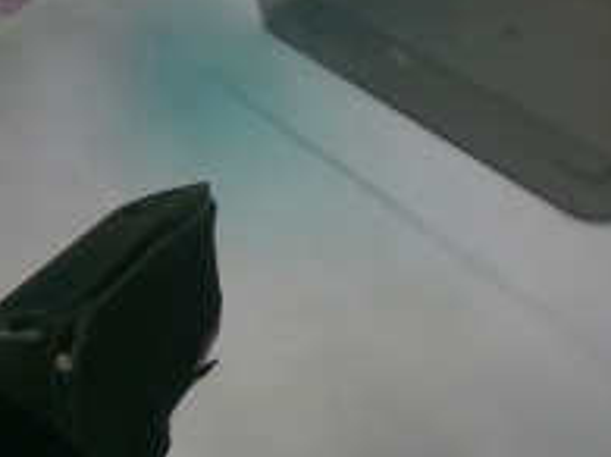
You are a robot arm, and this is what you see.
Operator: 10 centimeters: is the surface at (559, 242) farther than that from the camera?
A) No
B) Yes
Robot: B
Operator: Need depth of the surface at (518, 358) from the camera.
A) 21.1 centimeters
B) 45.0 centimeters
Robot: A
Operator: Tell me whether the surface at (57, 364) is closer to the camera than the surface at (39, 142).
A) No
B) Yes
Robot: B
